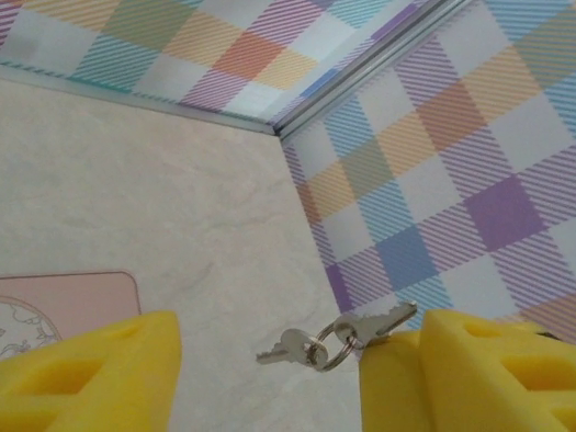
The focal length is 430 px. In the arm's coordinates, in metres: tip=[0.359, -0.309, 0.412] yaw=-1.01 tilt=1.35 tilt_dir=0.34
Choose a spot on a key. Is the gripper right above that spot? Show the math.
Key: at (370, 330)
Where the gripper would land: below the picture
Error right in the picture ≈ 0.017 m
Error up in the picture ≈ 0.005 m
Picture right, in the arm's axes = (cos(yaw), sin(yaw)) = (cos(-1.01), sin(-1.01)) = (0.532, -0.847)
Picture up, in the arm's axes = (-sin(yaw), cos(yaw)) = (0.847, 0.532)
Move = error right × picture right + error up × picture up = 0.017 × (0.532, -0.847) + 0.005 × (0.847, 0.532) = (0.013, -0.012) m
Goal = tip + move = (0.359, -0.309) + (0.013, -0.012) = (0.372, -0.321) m
Length of the move = √(0.013² + (-0.012)²) = 0.018 m
Lined up (within 0.02 m)? 0.018 < 0.02, so yes
